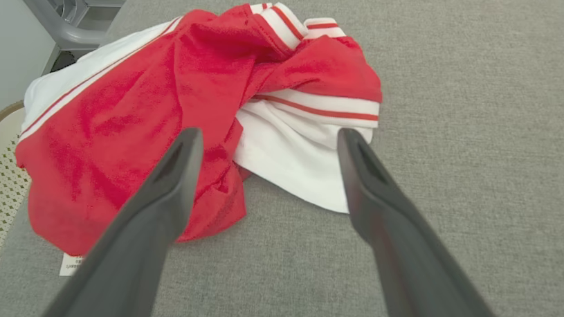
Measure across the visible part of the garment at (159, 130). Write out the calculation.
Actual span ~ 23.3 cm
Opposite edges: (16, 157), (380, 90)
Span in the image = sqrt((380 - 16)**2 + (157 - 90)**2) = 370 px
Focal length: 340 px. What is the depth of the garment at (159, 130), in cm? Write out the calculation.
Depth = focal length * actual span / span in the image = 340 * 23.3 / 370 = 21.4 cm
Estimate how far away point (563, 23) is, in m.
0.287
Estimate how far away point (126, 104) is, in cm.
22.6
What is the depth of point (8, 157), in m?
0.555
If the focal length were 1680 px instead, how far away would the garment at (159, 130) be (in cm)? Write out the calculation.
Depth = focal length * actual span / span in the image = 1680 * 23.3 / 370 = 105.8 cm
